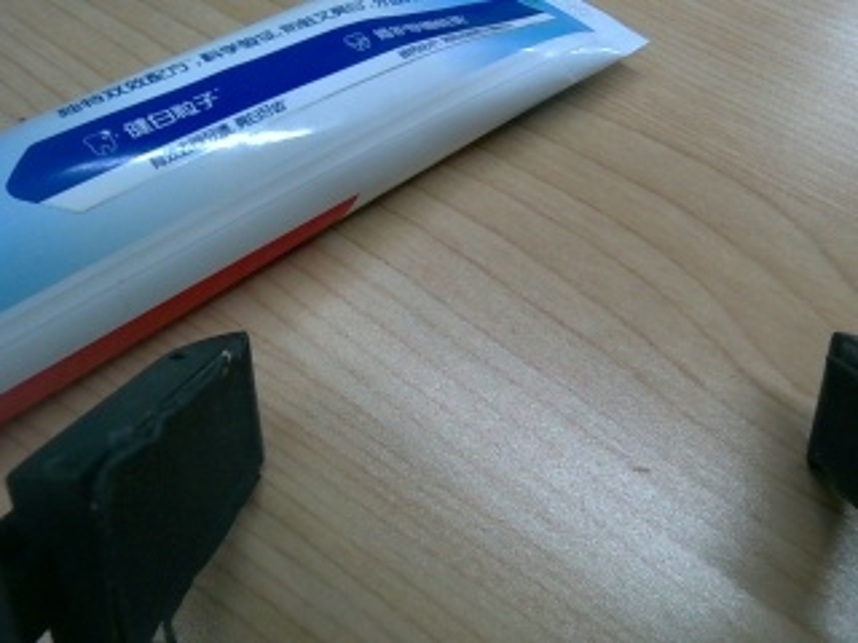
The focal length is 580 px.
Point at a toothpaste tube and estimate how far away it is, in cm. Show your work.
Position in the image: (248, 121)
Endpoints: (166, 62), (278, 252)
Span in the image = √((278 − 166)² + (252 − 62)²) = 221 px
Actual span ≈ 3.7 cm
Distance from the camera = focal length × actual span ÷ span in the image = 580 × 3.7 ÷ 221 = 9.7 cm
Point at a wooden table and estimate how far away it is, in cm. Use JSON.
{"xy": [612, 403], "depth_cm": 10.3}
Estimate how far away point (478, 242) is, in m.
0.12
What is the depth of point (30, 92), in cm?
13.8
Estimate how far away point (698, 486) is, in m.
0.10
